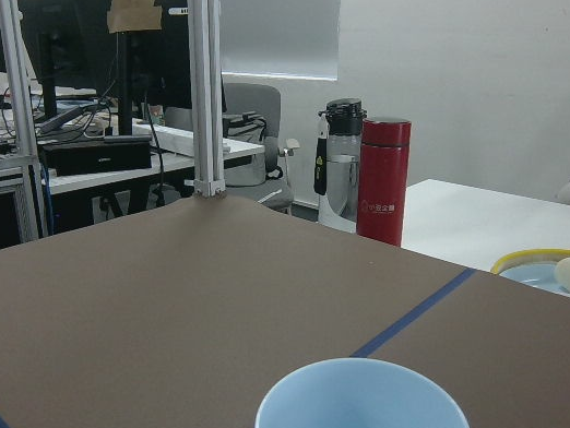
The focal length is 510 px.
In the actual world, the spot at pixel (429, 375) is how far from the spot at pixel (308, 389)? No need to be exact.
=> The distance is about 17 centimetres.
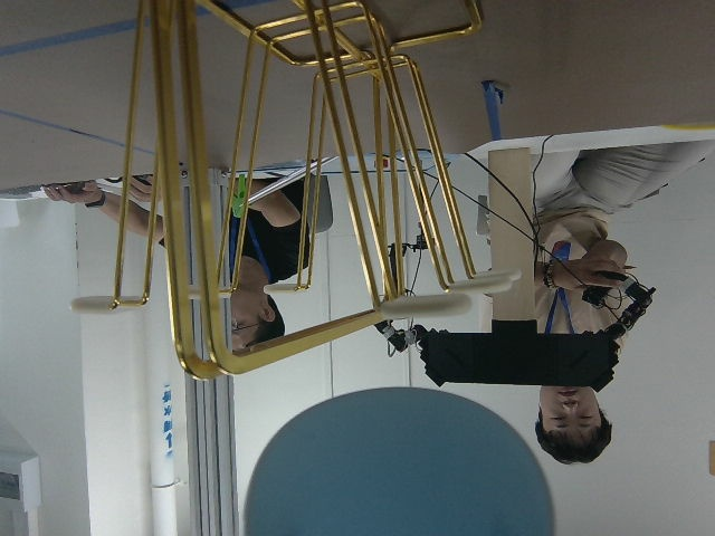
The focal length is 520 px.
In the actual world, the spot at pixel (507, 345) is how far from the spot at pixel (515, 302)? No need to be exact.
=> The distance is about 10 centimetres.
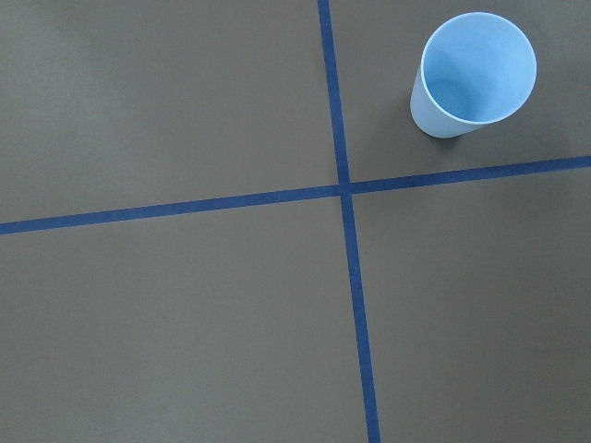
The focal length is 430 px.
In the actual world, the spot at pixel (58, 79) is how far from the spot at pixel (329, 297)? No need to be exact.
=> The distance is about 32 centimetres.
